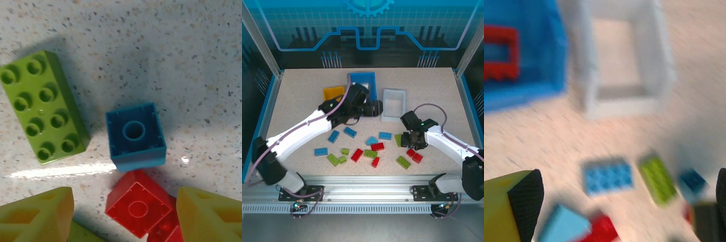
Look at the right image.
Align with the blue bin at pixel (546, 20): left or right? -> Left.
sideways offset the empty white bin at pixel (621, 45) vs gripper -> Left by 1.7 cm.
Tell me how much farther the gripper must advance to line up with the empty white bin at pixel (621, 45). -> Roughly 32.2 cm.
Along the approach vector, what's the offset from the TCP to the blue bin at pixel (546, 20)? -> Roughly 19.2 cm.
